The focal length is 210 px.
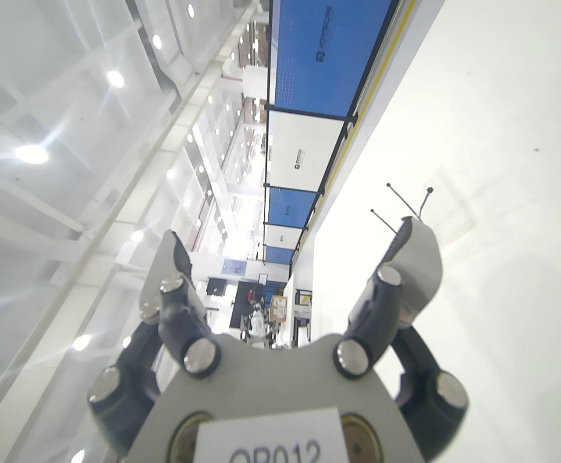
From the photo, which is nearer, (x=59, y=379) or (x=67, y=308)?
(x=59, y=379)

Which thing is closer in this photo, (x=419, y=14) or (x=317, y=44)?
(x=419, y=14)

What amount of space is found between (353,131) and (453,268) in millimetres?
2406

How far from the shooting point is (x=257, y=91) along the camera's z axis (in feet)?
25.493

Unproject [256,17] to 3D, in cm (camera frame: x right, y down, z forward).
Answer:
(-108.9, -795.5, 770.1)

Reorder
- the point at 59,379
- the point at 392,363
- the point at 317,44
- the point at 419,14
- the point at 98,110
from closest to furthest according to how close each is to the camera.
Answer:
1. the point at 392,363
2. the point at 419,14
3. the point at 317,44
4. the point at 59,379
5. the point at 98,110

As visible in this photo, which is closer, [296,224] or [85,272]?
[296,224]

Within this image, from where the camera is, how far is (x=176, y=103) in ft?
23.456

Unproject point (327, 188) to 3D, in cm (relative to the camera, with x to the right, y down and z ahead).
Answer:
(71.9, -52.6, 321.9)

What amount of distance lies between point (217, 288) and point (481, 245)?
6.056 m

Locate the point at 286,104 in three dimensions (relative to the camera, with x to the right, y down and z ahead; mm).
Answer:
(32, -1330, 2256)

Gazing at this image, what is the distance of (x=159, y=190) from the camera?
6.180 m

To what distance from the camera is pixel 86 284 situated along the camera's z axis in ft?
15.217

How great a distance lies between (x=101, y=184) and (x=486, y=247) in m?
7.635

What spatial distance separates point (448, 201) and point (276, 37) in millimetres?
2267

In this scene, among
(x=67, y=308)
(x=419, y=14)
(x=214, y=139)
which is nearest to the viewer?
(x=419, y=14)

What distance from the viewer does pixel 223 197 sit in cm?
704.7

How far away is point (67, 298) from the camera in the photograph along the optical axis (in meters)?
4.449

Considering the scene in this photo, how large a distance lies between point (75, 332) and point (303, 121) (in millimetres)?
6181

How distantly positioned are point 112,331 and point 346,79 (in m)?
7.172

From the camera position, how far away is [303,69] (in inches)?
77.56

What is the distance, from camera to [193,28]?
259.27 inches

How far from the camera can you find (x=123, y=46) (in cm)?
515.0
